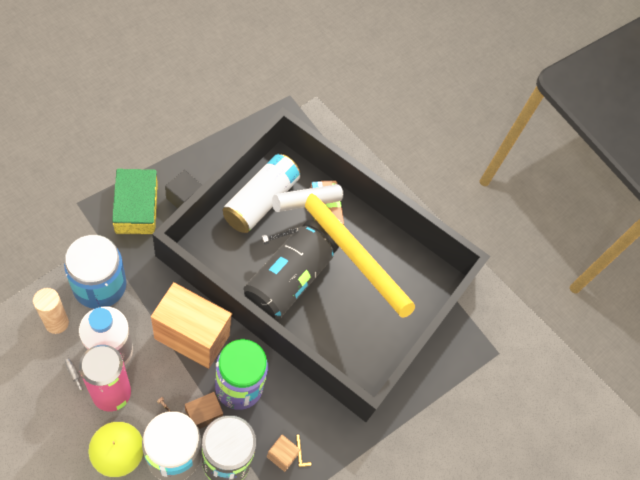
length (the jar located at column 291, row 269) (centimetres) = 14.9
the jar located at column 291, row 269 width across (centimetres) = 6.7
